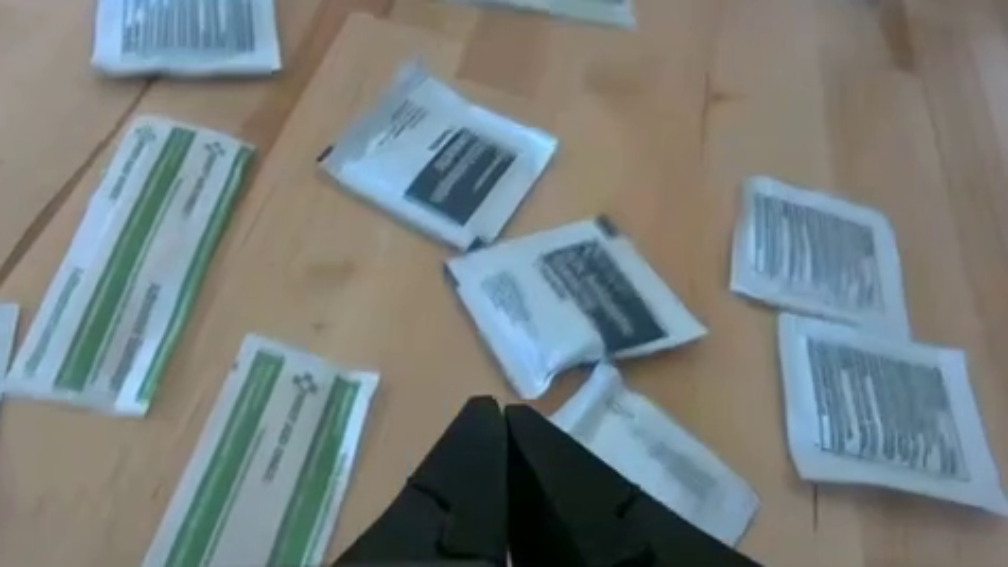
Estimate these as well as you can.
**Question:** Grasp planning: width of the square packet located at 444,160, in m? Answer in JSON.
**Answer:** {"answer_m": 0.056}

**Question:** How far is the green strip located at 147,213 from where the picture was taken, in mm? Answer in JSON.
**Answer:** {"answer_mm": 184}

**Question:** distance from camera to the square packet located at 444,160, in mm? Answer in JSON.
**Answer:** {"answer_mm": 210}

